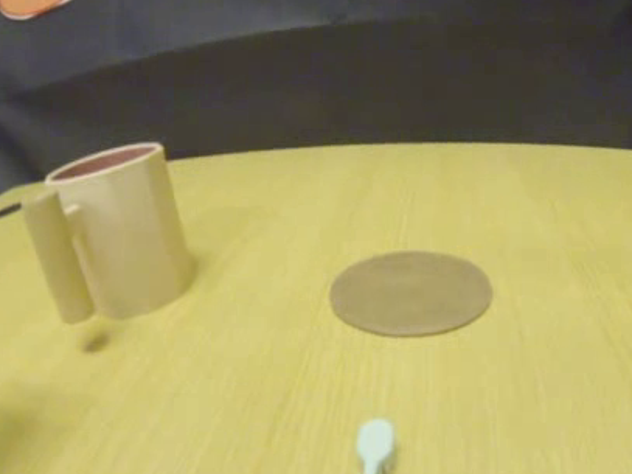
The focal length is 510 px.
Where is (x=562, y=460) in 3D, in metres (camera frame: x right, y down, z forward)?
(0.094, 0.094, 0.154)

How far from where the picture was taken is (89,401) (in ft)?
0.74

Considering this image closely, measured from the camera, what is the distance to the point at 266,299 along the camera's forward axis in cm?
30.3

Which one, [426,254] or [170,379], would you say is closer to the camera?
[170,379]

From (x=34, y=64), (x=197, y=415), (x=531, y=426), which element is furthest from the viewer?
(x=34, y=64)

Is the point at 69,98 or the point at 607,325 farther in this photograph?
the point at 69,98

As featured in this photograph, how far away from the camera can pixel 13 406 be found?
0.745 feet

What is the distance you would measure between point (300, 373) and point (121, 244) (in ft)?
0.48

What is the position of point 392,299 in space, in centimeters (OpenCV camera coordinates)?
(4.4, 4.1, 28.6)

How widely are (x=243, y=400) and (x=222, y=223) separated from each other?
0.26 m

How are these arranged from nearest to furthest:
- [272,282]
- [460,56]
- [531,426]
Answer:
[531,426] → [272,282] → [460,56]

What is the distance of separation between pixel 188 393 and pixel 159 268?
113 millimetres

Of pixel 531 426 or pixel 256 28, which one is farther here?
pixel 256 28

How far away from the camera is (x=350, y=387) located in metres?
0.21

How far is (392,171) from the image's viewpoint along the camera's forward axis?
1.740 ft

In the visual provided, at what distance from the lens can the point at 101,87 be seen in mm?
697

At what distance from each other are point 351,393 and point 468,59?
20.16 inches

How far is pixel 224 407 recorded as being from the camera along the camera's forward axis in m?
0.21

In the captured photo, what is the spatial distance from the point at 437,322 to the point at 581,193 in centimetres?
27.2

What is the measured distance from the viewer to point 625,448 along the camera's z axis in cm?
15.2

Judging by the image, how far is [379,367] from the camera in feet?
0.74

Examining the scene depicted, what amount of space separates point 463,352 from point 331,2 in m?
0.53

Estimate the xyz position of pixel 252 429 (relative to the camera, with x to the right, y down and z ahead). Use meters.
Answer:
(-0.029, 0.091, 0.195)
